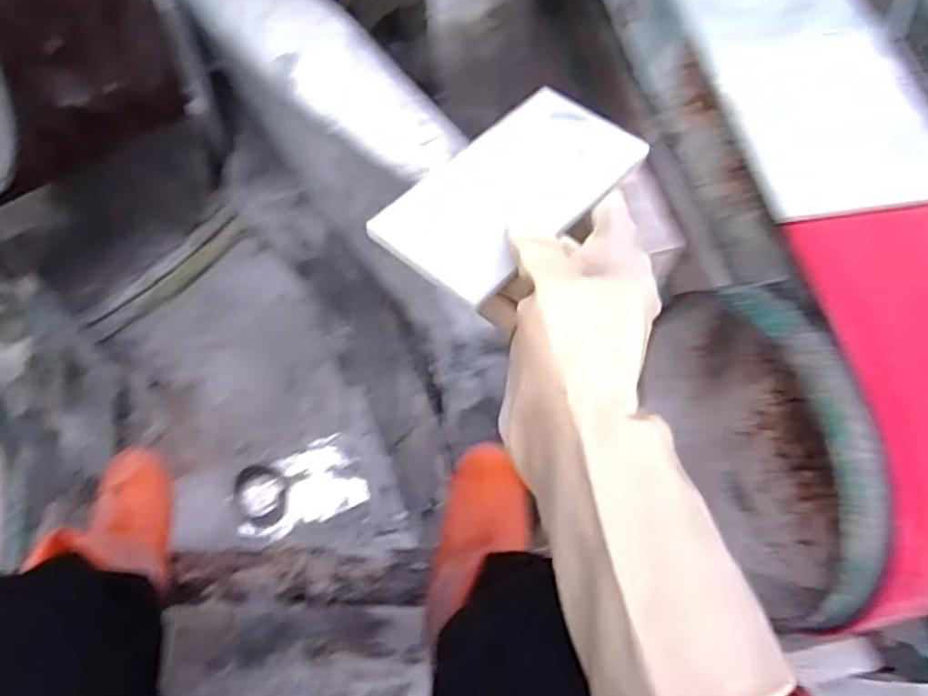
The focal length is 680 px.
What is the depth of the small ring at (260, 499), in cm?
110.1
